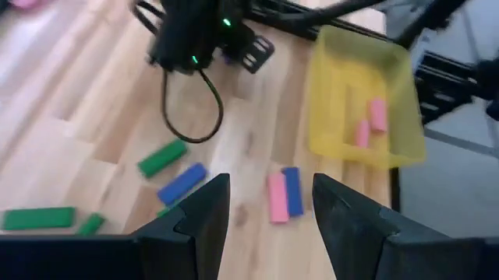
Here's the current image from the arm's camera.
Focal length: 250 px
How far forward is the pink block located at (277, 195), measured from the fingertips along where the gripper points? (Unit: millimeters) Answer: Around 240mm to go.
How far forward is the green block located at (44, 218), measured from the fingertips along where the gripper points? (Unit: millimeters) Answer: Around 162mm to go.
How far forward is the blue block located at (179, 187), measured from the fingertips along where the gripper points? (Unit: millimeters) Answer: Around 221mm to go.
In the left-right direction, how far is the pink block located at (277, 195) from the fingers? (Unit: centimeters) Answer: I'd say 3.0cm to the right.
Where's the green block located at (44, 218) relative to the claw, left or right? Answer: Going by the photo, left.
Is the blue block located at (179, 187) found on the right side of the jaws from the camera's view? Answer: no
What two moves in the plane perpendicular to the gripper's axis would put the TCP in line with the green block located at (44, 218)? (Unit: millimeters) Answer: Shift 268mm to the left and 140mm down.
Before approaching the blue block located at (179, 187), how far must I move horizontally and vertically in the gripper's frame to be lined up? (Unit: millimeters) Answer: Move 113mm to the left and 128mm down.
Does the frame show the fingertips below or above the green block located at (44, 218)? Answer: The fingertips appear above the green block located at (44, 218) in the frame.
